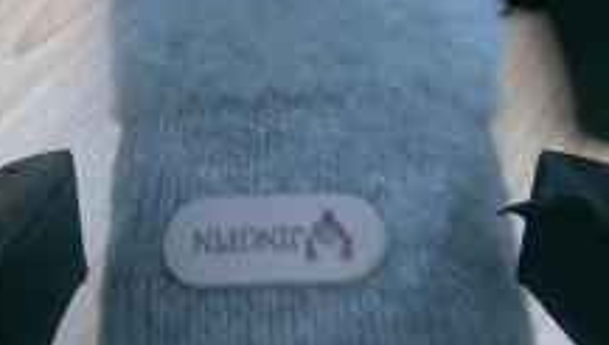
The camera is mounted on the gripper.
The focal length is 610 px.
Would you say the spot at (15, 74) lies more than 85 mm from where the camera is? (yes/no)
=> Yes
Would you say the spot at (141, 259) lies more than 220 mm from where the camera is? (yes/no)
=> No
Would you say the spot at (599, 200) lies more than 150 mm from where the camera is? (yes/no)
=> No
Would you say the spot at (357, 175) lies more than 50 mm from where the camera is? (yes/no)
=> Yes
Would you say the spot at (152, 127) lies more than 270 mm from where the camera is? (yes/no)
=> No
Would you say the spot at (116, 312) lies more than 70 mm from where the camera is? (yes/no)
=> Yes
